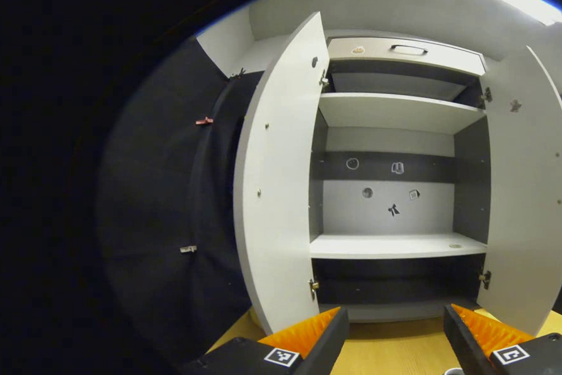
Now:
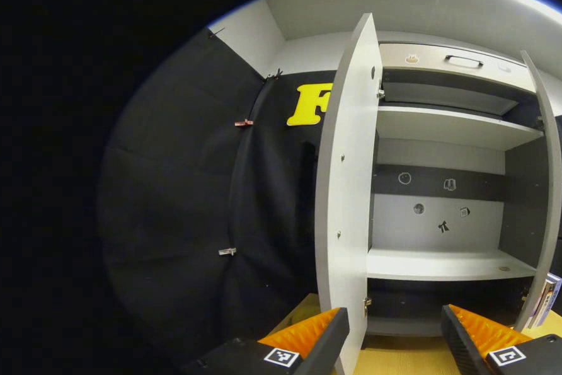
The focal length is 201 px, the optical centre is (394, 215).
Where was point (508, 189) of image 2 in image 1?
[458, 170]
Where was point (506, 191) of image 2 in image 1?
[456, 173]
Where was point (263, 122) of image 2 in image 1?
[222, 120]
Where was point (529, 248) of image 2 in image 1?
[479, 224]
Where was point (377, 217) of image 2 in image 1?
[326, 203]
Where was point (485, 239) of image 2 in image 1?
[437, 221]
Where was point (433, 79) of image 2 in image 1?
[380, 67]
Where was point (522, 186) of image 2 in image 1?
[470, 165]
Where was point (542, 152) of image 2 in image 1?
[485, 128]
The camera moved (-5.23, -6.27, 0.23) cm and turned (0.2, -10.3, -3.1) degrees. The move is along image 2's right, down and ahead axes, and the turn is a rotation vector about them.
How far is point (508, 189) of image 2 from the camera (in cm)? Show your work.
Same point in image 1: (458, 170)
Lens distortion: too large to triangulate
Estimated depth ~ 67.6 cm
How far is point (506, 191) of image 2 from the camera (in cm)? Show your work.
Same point in image 1: (456, 173)
Lens distortion: too large to triangulate
Estimated depth ~ 68.9 cm
